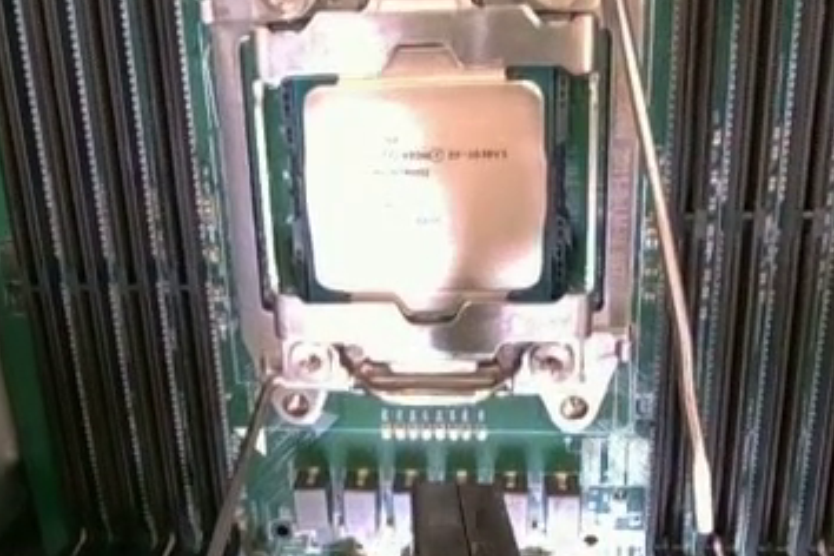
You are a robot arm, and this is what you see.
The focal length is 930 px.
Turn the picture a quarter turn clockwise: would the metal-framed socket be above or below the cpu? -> above
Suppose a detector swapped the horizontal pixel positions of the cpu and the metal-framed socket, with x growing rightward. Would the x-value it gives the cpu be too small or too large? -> too small
